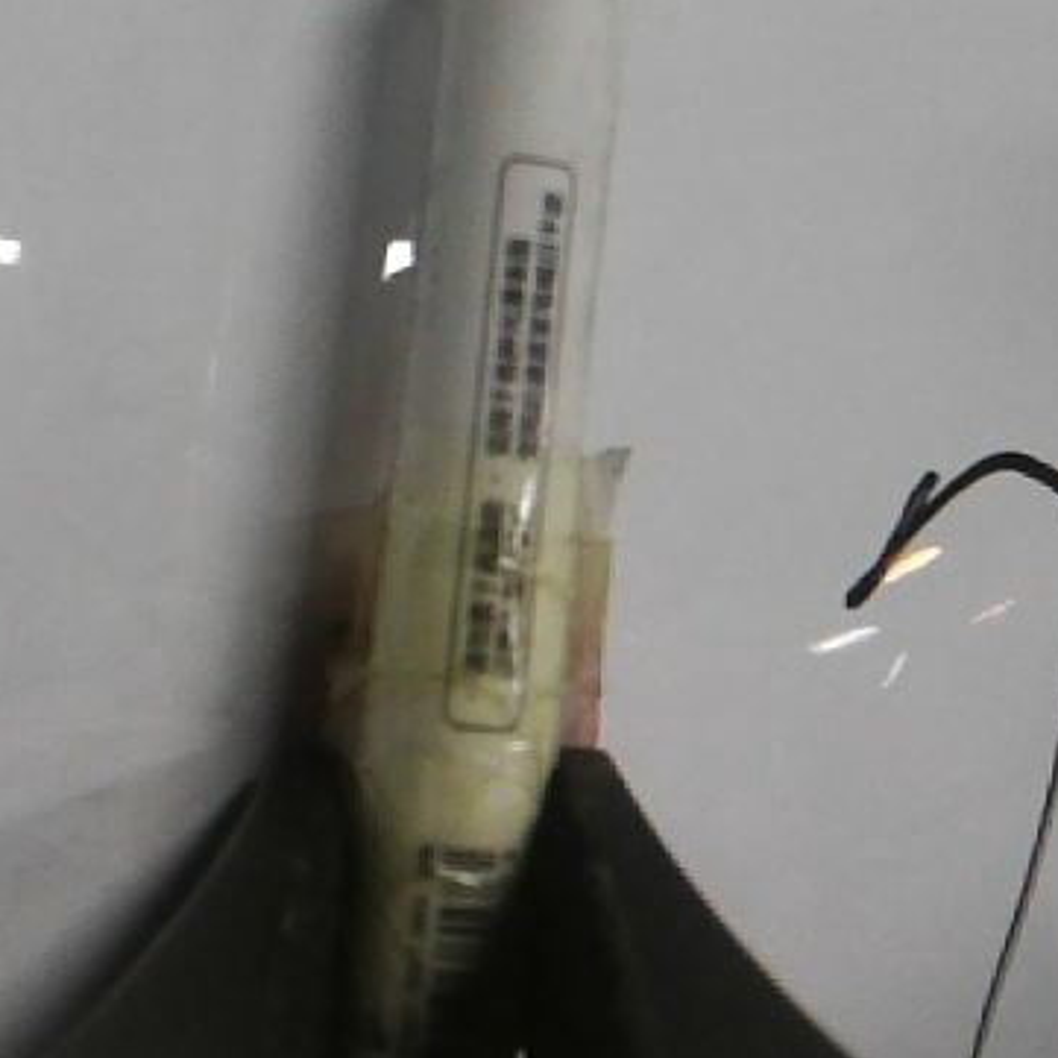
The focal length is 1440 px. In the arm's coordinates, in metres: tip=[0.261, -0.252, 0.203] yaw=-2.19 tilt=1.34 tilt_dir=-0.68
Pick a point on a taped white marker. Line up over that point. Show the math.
Taped white marker: at (517, 391)
Going straight down, the gripper lands at: (439, 859)
Offset right in the picture ~ -0.008 m (measured in the arm's xy plane; from this camera angle, the point appears right of the landing spot)
Offset up in the picture ~ 0.004 m
Picture right, in the arm's axes = (cos(yaw), sin(yaw)) = (cos(-2.19), sin(-2.19)) = (-0.580, -0.814)
Picture up, in the arm's axes = (-sin(yaw), cos(yaw)) = (0.814, -0.580)
Move = offset right * picture right + offset up * picture up = -0.008 * (-0.580, -0.814) + 0.004 * (0.814, -0.580) = (0.008, 0.004) m
Goal = tip + move = (0.261, -0.252) + (0.008, 0.004) = (0.269, -0.248) m
Length of the move = sqrt(0.008**2 + 0.004**2) = 0.009 m
Already lined up (within 0.02 m)? 0.009 < 0.02, so yes
